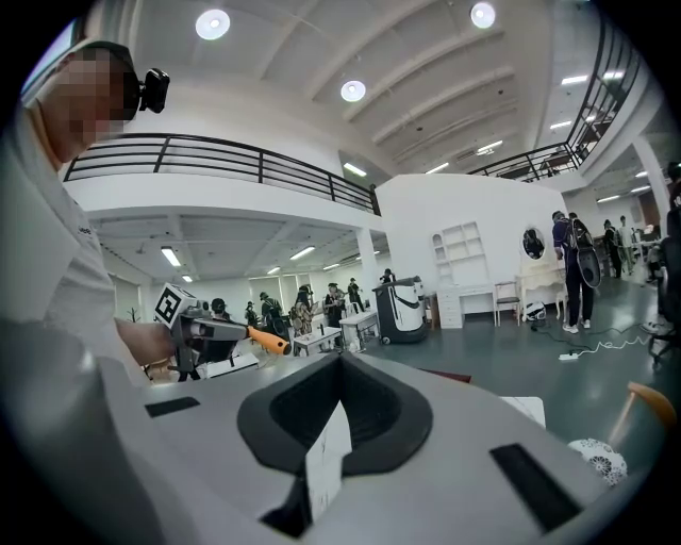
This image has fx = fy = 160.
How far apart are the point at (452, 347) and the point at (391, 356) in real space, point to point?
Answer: I get 0.89 m.
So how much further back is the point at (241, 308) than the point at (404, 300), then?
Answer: Approximately 3.39 m.
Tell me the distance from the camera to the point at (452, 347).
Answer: About 1.88 m from the camera.
